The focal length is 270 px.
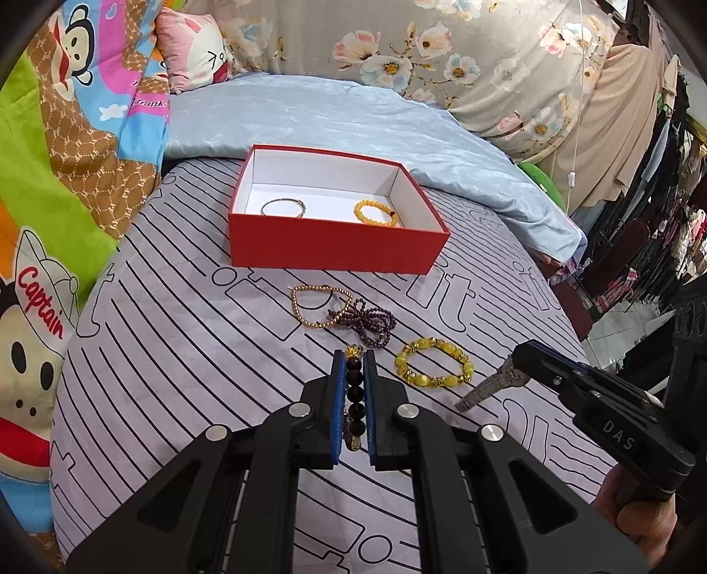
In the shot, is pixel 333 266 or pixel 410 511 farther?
pixel 333 266

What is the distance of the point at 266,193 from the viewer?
360 millimetres

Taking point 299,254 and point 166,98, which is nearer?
point 299,254

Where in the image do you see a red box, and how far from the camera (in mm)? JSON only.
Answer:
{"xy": [336, 247], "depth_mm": 266}

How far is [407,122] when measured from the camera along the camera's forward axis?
791 mm

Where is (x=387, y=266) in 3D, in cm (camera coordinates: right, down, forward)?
(3.8, -2.3, 30.3)

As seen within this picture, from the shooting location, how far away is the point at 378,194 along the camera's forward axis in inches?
16.92

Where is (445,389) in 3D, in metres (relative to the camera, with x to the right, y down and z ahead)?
(0.086, 0.097, 0.234)

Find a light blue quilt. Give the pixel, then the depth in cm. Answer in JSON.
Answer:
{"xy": [353, 115], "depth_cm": 65.7}

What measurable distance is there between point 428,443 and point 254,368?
0.173 meters

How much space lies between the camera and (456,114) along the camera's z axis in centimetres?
104.5

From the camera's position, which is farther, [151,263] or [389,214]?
[389,214]

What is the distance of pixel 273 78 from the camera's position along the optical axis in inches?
30.43

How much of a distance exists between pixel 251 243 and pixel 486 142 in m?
1.278

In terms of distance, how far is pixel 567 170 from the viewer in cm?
98.3

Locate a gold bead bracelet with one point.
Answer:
[320, 304]

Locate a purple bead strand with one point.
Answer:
(366,322)

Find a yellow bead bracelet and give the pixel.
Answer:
(435, 364)

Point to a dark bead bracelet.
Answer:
[355,393]

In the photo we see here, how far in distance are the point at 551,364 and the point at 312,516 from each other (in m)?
0.187

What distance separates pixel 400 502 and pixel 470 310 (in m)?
0.231

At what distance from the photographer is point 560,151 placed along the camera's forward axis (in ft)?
3.106

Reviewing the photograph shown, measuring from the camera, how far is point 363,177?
1.316 feet
